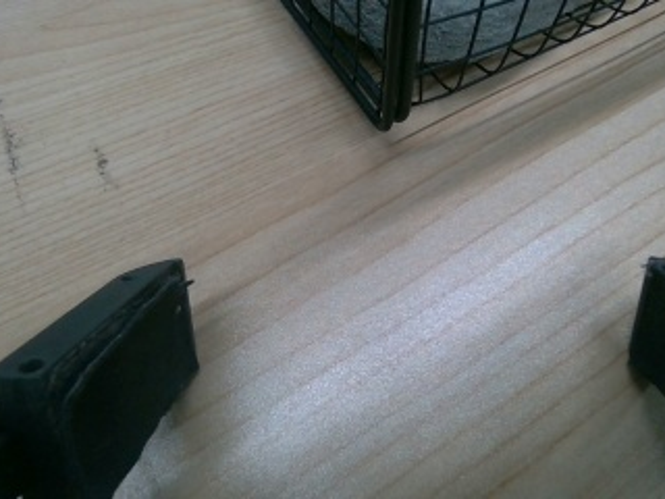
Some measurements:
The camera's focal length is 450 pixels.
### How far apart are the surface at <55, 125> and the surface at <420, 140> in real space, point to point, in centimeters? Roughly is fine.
10 cm

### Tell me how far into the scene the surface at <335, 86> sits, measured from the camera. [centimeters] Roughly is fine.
13 cm

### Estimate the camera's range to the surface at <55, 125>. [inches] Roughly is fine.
5 in

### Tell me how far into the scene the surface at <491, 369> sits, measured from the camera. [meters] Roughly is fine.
0.09 m

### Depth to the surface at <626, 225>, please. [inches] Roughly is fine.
4 in

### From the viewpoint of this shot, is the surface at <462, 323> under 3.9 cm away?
no

